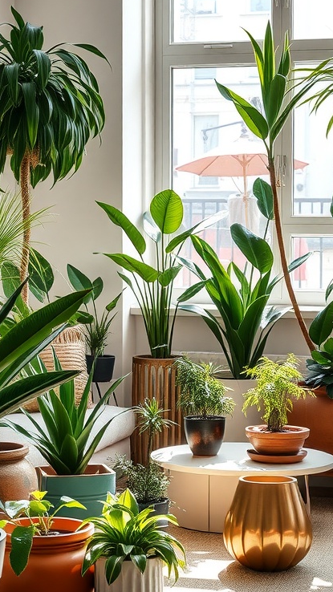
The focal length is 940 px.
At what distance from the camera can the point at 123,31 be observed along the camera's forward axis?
16.3ft

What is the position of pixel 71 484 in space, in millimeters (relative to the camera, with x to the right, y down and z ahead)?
(-321, 639, 3216)

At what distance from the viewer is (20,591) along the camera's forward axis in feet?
9.16

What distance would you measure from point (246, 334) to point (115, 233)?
92 centimetres

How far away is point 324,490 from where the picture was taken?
4.94m

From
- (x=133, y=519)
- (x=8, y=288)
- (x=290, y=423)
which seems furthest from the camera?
(x=290, y=423)

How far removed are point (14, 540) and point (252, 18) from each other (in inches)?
142

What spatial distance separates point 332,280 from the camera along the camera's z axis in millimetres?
4923

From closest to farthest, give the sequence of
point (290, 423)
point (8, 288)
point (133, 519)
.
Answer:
point (133, 519), point (8, 288), point (290, 423)

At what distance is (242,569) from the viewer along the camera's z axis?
3.49 metres

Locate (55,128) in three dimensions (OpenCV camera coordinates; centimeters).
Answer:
(-48, -73, 406)

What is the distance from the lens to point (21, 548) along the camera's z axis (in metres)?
2.60

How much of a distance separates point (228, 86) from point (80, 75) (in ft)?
4.60

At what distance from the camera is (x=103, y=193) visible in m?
5.06

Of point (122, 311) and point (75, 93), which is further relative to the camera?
point (122, 311)

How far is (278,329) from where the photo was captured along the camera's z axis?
512cm

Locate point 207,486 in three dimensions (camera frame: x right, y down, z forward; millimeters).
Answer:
(175, 815, 4077)

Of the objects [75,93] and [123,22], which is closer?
[75,93]

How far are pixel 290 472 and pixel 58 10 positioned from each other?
2905mm

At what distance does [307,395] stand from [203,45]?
2129mm

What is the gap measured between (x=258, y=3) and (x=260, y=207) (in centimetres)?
127

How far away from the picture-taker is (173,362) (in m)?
4.83

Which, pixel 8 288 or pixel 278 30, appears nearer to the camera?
pixel 8 288
